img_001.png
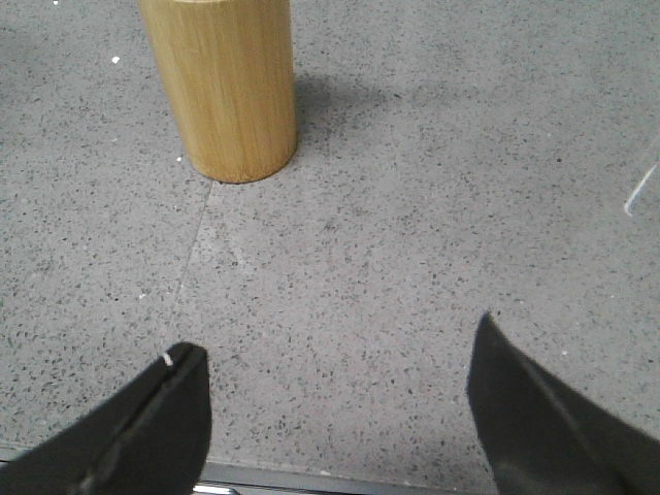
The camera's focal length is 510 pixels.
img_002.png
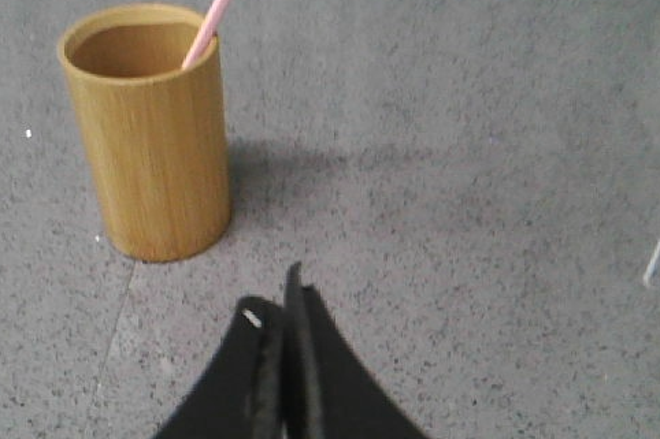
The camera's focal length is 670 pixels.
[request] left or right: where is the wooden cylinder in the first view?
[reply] Left.
